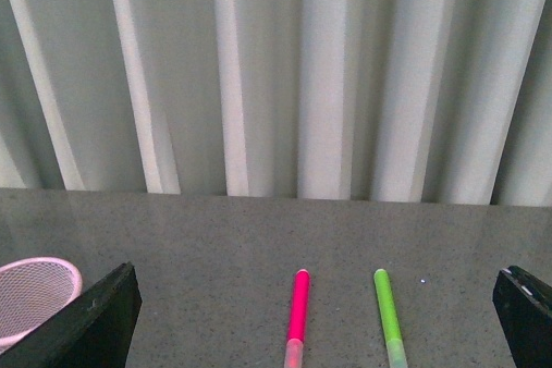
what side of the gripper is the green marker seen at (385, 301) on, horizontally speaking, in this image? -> Right.
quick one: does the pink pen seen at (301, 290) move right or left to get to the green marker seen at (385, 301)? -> Right.
